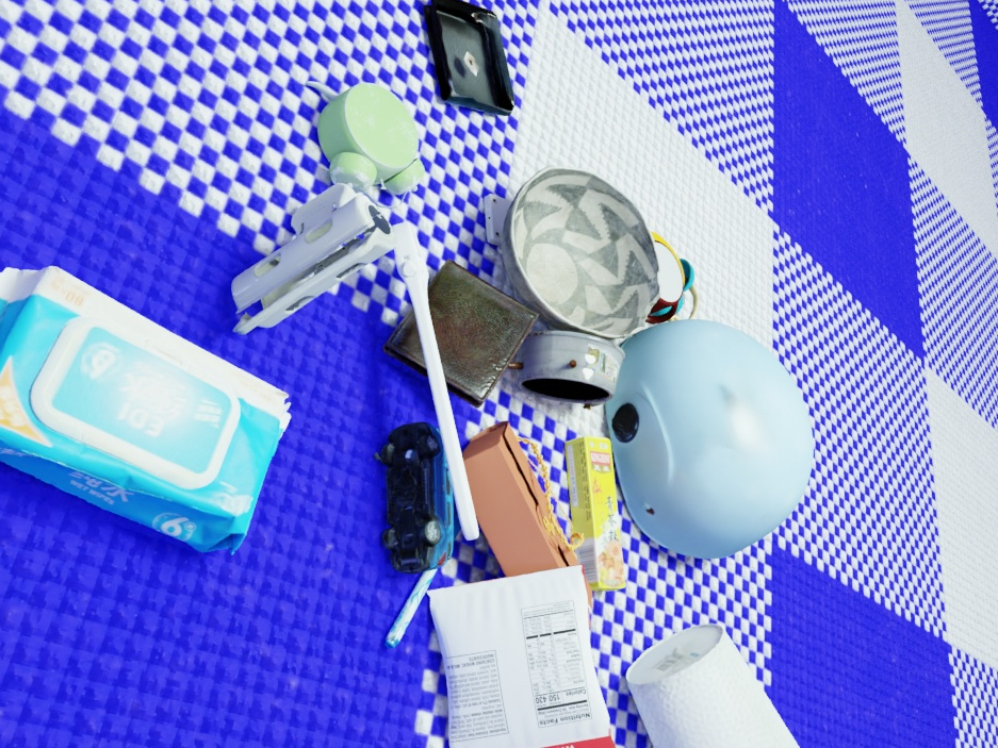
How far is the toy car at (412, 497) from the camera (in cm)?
77.9
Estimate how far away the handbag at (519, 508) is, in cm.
84.6
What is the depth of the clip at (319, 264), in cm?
73.3
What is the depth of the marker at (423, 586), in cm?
79.0
